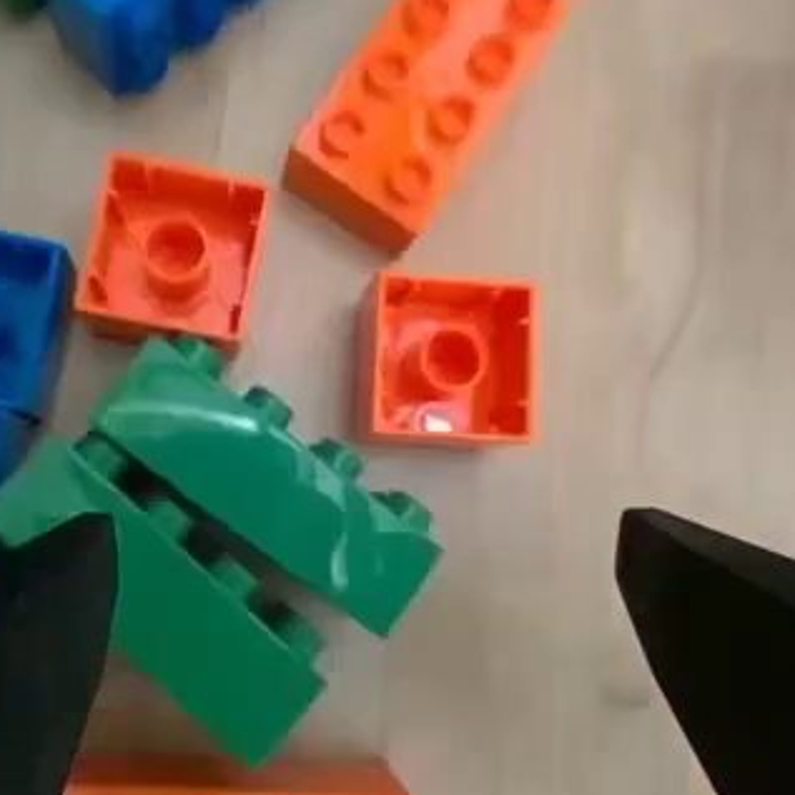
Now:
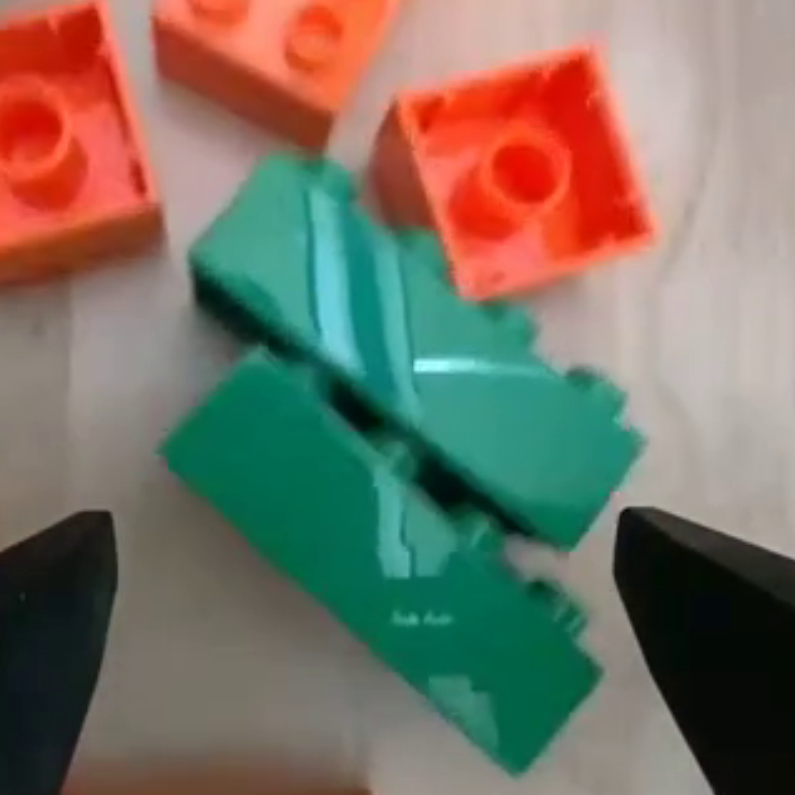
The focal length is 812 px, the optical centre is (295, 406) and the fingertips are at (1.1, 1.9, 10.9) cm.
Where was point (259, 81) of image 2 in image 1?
[364, 203]
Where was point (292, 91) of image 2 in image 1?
[387, 213]
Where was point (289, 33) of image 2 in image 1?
[391, 173]
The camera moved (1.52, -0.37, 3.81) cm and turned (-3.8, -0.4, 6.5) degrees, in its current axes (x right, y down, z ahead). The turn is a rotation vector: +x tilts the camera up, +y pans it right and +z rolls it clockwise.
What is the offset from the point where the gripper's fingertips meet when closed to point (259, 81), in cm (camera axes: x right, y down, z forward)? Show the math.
Match in image 1: (364, 203)
Lens distortion: small
Without the rotation = (364, 203) rotated by (3.8, 0.4, -6.5) degrees = (344, 138)
Parallax in x = 344 - 259 = 85 px
Pixels from centre = 344 - 295 = 49 px
Depth = (focal length * move right - pixels from centre * move ahead) / parallax = (812 * 1.52 - 49 * 3.81) / 85 = (1234.24 - 186.69) / 85 = 1047.55 / 85 = 12.3 cm
Right of the camera = (x - centre x) * depth / focal length = (259 - 295) * 12.3 / 812 = -0.5 cm
Down from the camera = (y - centre y) * depth / focal length = (81 - 406) * 12.3 / 812 = -4.9 cm
From the fingertips = (right, down, depth) - fingertips = (-0.5, -4.9, 12.3) - (1.1, 1.9, 10.9) = (-1.6, -6.8, 1.4) cm
Between the fingers? no
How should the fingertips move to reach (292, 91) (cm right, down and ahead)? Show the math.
Match in image 1: (387, 213)
Lens distortion: small
Without the rotation = (387, 213) rotated by (3.8, 0.4, -6.5) degrees = (369, 145)
Parallax in x = 369 - 292 = 77 px
Pixels from centre = 369 - 295 = 74 px
Depth = (focal length * move right - pixels from centre * move ahead) / parallax = (812 * 1.52 - 74 * 3.81) / 77 = (1234.24 - 281.94) / 77 = 952.3 / 77 = 12.4 cm
Right of the camera = (x - centre x) * depth / focal length = (292 - 295) * 12.4 / 812 = 0.0 cm
Down from the camera = (y - centre y) * depth / focal length = (91 - 406) * 12.4 / 812 = -4.8 cm
From the fingertips = (right, down, depth) - fingertips = (0.0, -4.8, 12.4) - (1.1, 1.9, 10.9) = (-1.1, -6.7, 1.5) cm
Between the fingers? no
